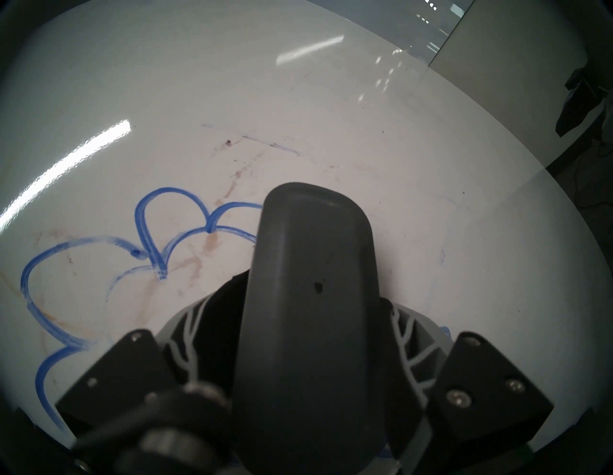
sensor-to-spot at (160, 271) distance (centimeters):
10.0
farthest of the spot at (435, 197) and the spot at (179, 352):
spot at (435, 197)
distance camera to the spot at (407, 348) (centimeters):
7.7
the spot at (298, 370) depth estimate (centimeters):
7.4
